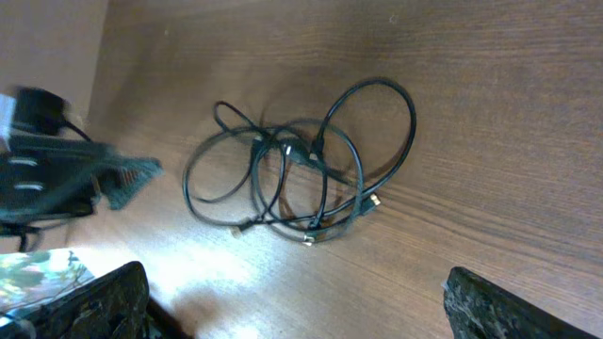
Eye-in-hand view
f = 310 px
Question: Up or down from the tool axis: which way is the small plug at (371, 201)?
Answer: down

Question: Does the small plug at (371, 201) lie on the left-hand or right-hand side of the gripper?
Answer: right

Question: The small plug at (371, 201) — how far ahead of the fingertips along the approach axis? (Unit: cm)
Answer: 23.4 centimetres

